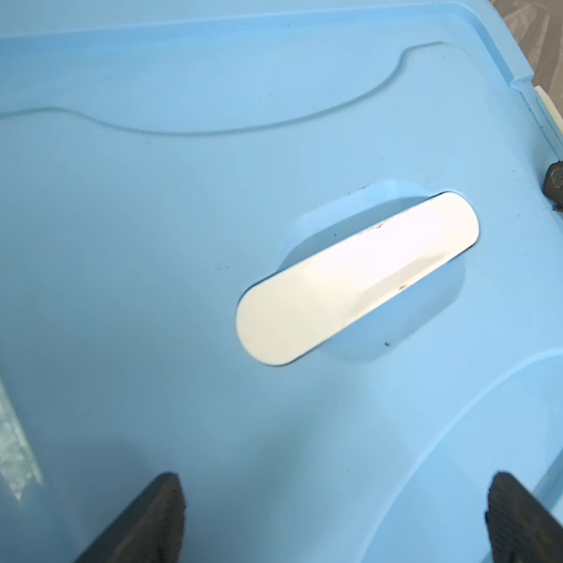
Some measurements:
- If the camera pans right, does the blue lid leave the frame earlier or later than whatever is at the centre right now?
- Earlier.
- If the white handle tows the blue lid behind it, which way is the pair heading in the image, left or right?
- Right.
